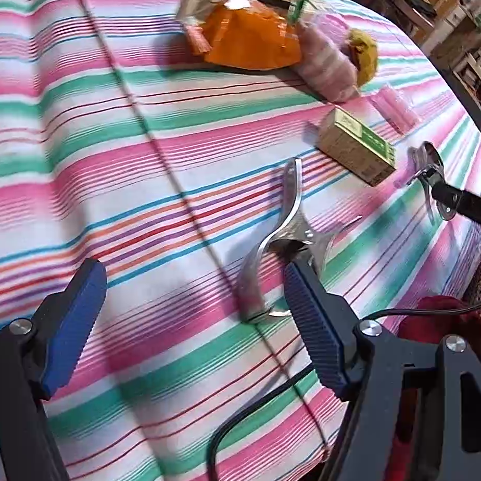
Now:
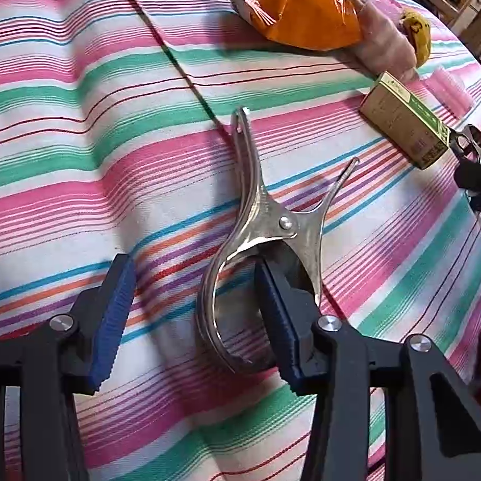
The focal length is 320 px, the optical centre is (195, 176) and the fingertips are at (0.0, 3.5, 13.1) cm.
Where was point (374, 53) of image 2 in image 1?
[314, 73]
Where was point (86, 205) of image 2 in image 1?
[41, 202]
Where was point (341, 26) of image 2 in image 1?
[281, 49]
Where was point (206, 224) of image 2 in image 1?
[133, 220]
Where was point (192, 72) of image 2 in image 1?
[136, 92]
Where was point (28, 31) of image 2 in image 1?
[2, 48]
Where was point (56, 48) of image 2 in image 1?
[24, 65]
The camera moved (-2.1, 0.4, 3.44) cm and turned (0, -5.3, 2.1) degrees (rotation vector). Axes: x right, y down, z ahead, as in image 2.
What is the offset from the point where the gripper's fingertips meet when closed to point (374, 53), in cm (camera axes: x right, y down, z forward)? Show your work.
In image 1: (314, 73)
Lens distortion: too large to triangulate
Estimated depth ≈ 23.0 cm
Right of the camera ≈ 15.4 cm
Down from the camera ≈ -10.5 cm
Offset = (right, down, depth) - fingertips = (15.4, -10.5, 23.0) - (0.0, 3.5, 13.1) = (15.4, -14.0, 9.9) cm
Between the fingers? no
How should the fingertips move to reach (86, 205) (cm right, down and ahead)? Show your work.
In image 1: (41, 202)
Lens distortion: too large to triangulate
Estimated depth ≈ 13.0 cm
Right of the camera ≈ -4.6 cm
Down from the camera ≈ 1.3 cm
Offset = (right, down, depth) - fingertips = (-4.6, 1.3, 13.0) - (0.0, 3.5, 13.1) = (-4.6, -2.2, -0.1) cm
Between the fingers? no
